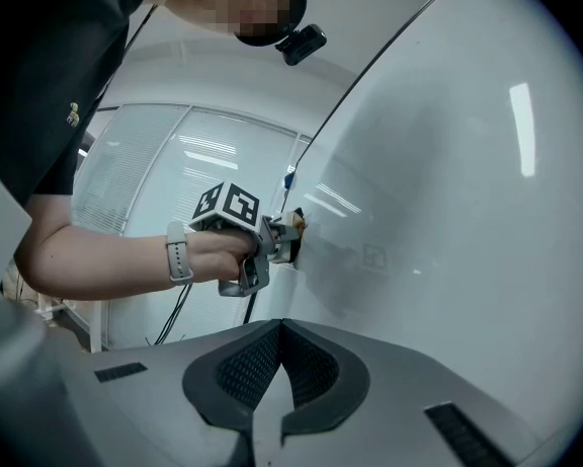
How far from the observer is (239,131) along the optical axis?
3.671 ft

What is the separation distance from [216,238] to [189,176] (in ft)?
3.687

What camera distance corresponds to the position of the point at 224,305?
3.054ft

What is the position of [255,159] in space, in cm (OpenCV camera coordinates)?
(-28.1, -58.6, 113.3)

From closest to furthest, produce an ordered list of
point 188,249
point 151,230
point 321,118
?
1. point 188,249
2. point 151,230
3. point 321,118

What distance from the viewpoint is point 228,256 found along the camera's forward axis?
7.65 inches

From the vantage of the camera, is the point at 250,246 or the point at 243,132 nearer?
the point at 250,246

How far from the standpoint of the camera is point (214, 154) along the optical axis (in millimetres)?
1048

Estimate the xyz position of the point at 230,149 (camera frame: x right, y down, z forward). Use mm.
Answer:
(-481, -670, 1086)

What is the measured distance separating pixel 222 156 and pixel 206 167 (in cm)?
14.7

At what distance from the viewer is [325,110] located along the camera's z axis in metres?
1.362

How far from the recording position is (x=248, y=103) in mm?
1174

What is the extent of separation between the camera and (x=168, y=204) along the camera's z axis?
924mm

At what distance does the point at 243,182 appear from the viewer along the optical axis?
1.094 meters

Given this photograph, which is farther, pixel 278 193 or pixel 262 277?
pixel 278 193

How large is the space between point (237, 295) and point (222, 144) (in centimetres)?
127.2

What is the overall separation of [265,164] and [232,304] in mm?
1071

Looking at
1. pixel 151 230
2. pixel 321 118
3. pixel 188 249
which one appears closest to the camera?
pixel 188 249

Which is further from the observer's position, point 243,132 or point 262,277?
point 243,132

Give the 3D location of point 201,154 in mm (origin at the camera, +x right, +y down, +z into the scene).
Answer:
(-693, -623, 1023)

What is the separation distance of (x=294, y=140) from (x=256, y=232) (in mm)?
1320

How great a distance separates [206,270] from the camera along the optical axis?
0.176 m

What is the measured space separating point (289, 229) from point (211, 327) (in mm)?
1048
